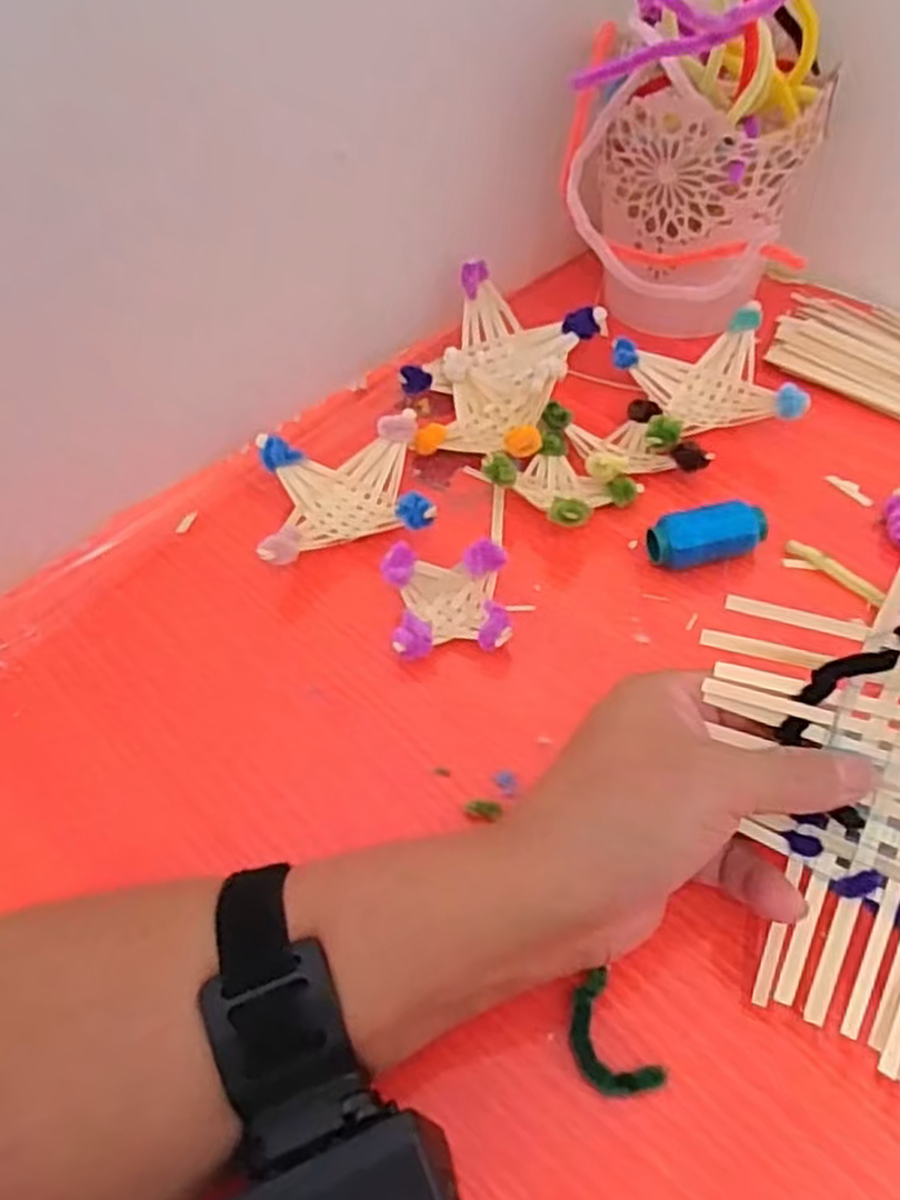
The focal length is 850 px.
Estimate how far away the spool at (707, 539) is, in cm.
40.8
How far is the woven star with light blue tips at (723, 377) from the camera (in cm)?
46.9
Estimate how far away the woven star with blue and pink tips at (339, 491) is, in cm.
43.3
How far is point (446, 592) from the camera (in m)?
0.375
